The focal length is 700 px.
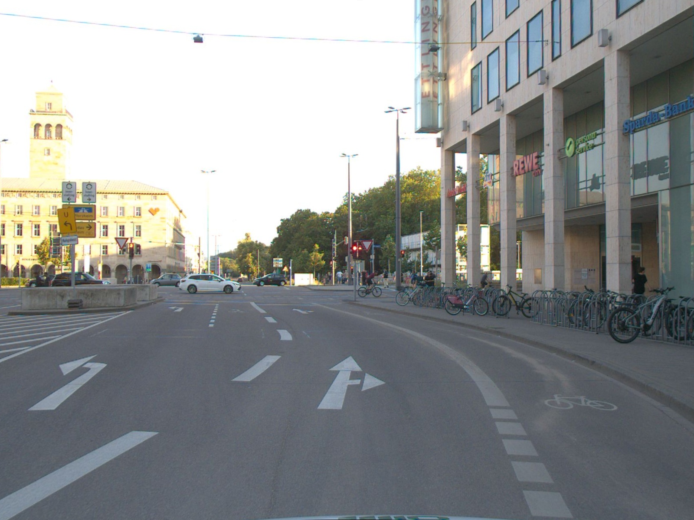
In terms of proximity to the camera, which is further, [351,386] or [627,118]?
[627,118]

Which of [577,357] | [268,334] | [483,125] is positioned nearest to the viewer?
[577,357]

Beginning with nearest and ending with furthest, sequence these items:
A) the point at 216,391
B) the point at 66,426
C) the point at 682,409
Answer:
1. the point at 66,426
2. the point at 682,409
3. the point at 216,391

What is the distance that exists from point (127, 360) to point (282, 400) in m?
4.39

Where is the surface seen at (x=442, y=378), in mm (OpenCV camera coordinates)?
(1302, 1538, 9543)

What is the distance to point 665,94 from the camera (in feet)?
90.2

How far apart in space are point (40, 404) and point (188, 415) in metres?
1.72

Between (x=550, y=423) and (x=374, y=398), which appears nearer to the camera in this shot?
(x=550, y=423)

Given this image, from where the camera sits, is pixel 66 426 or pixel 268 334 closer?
pixel 66 426

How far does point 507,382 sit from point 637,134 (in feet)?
76.9

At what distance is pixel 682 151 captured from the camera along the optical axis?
2651 cm

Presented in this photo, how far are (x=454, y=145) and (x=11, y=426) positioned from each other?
39346mm

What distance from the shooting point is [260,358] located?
11648 mm

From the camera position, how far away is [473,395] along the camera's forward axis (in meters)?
8.20

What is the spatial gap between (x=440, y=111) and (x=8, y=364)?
36637mm

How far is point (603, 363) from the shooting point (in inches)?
427

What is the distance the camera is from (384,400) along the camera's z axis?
25.7 ft

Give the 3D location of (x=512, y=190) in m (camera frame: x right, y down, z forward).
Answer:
(8.28, -3.33, 34.98)

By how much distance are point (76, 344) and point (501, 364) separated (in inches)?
317

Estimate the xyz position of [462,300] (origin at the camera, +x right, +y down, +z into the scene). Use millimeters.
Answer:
(4346, 1448, 26302)

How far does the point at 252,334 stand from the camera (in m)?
16.1

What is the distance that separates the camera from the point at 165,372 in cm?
982

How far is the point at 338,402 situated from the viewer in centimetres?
768
